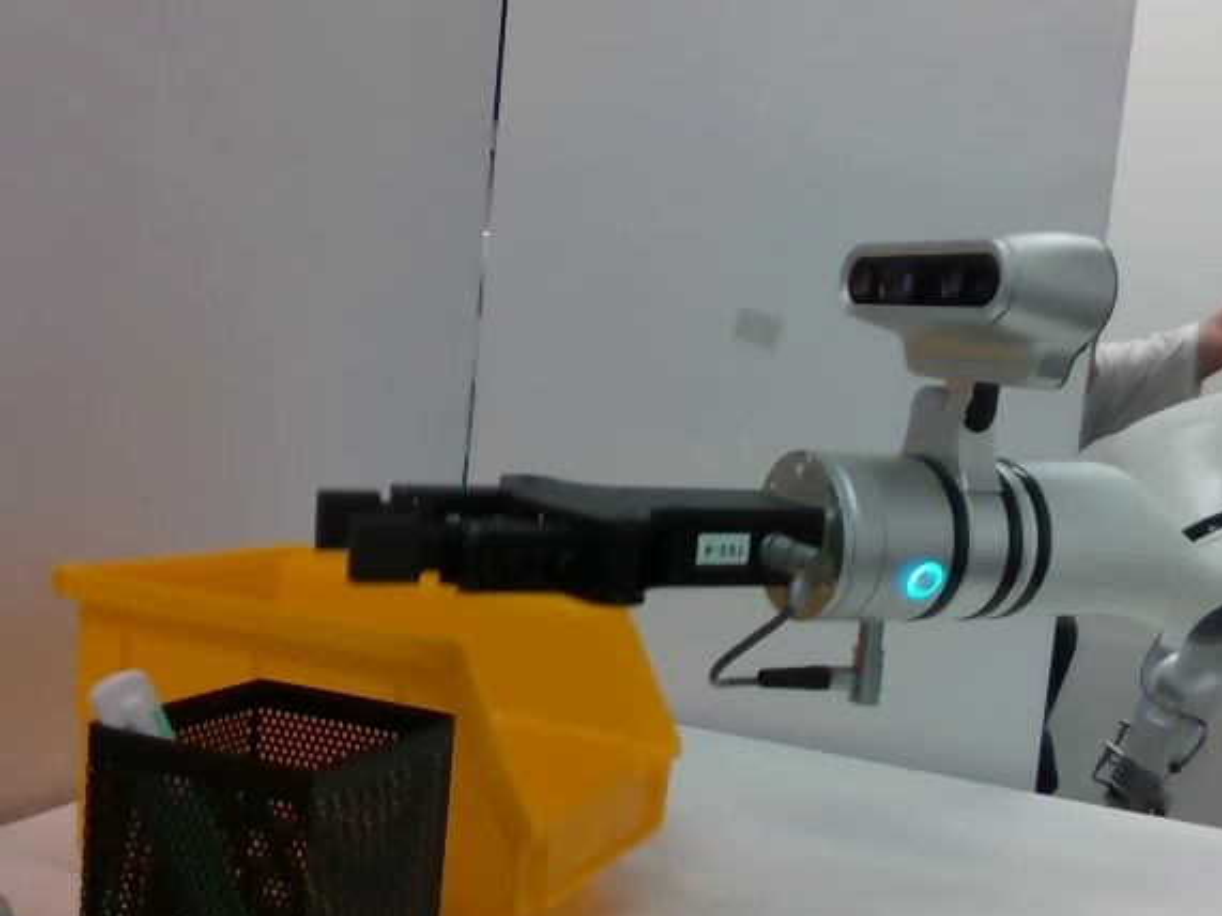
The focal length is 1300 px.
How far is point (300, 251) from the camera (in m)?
0.715
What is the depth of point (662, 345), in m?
0.853
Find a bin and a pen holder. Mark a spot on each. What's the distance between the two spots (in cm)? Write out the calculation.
Bin: pixel (568, 743), depth ≈ 57.1 cm
Pen holder: pixel (264, 857), depth ≈ 33.0 cm
Gap across the image ≈ 5.9 cm
Depth gap = 57.1 − 33.0 = 24.1 cm
Distance = √(gap across the image² + depth gap²) = √(5.9² + 24.1²) = 24.8 cm
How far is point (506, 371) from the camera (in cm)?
88.9
